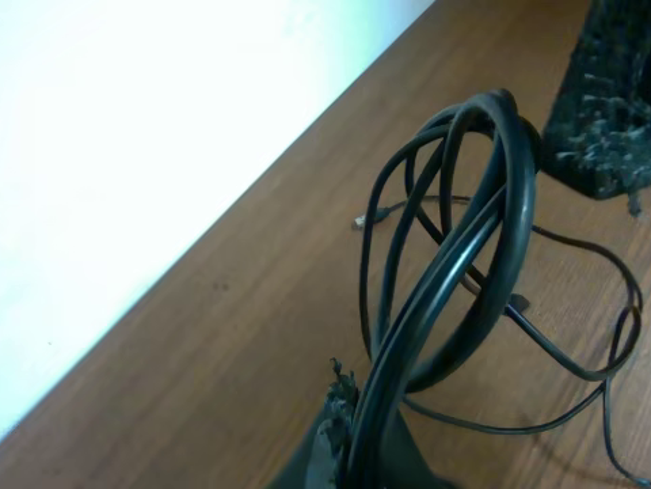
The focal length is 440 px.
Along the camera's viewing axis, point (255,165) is 0.538 m out.
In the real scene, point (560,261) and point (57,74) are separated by 0.428 m, point to point.
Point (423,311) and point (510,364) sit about 0.275 m from each other.
